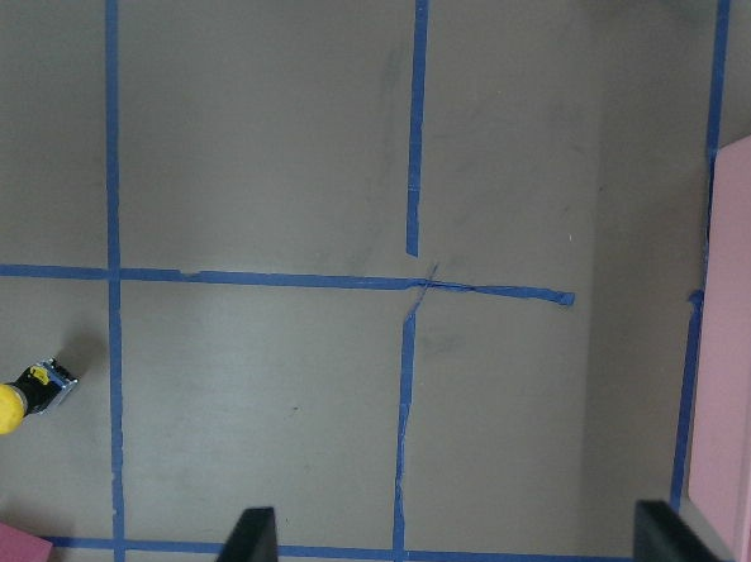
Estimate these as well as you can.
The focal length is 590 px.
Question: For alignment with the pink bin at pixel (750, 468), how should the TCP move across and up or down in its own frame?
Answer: right by 21.9 centimetres / down by 7.8 centimetres

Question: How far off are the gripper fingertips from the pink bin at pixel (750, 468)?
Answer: about 32.9 centimetres

